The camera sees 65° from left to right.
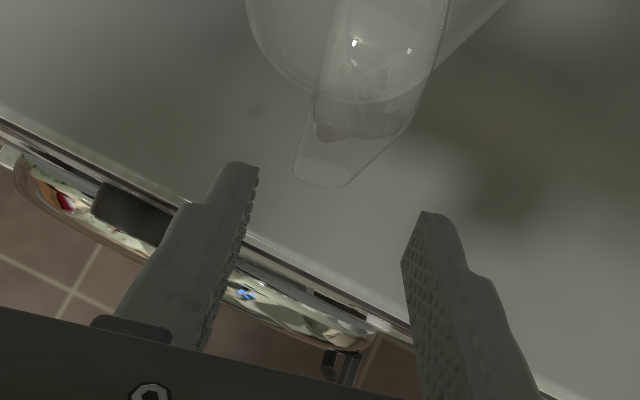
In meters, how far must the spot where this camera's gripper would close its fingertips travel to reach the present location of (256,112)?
0.096

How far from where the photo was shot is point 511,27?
0.253 meters

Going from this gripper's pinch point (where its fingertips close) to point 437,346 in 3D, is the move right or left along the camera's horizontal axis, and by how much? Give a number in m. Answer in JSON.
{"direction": "right", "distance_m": 0.021}

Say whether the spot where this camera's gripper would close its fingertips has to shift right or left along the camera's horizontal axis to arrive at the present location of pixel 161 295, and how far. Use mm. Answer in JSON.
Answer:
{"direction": "left", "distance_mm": 32}

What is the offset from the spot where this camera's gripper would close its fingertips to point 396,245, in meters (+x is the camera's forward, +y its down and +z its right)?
(0.076, 0.016, 0.031)

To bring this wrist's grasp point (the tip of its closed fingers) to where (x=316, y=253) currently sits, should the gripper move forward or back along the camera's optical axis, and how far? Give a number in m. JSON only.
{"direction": "forward", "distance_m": 0.071}

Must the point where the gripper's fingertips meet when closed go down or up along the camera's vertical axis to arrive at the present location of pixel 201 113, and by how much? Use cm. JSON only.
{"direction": "up", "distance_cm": 4.4}

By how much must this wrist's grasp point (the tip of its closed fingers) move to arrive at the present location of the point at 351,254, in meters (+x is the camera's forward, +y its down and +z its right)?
(0.073, 0.019, 0.010)

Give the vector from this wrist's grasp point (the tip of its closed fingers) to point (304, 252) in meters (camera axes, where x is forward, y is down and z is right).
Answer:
(0.071, 0.018, -0.011)

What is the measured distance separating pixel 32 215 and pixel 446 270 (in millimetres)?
1086

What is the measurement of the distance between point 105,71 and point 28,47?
3.5 cm

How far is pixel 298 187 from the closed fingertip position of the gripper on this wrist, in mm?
77

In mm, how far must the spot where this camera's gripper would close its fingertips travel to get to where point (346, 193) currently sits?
78

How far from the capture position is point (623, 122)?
0.252 meters

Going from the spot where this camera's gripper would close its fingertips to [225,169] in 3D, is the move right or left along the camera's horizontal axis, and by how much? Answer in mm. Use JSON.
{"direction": "left", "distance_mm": 30}

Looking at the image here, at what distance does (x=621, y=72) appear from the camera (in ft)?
0.840

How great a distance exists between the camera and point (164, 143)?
8.81 inches

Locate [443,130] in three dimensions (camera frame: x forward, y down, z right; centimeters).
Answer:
(24.0, -3.3, 5.9)

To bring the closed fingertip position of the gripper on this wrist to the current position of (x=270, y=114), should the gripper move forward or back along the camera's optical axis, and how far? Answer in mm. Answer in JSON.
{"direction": "forward", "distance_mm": 79}

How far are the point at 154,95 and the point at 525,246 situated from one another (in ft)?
0.601
